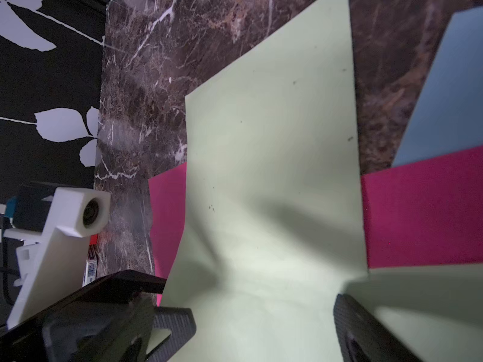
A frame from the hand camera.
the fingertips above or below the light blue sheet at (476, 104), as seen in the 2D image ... below
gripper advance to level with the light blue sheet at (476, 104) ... 1 centimeter
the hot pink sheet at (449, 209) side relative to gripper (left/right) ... right
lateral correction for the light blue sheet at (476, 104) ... right
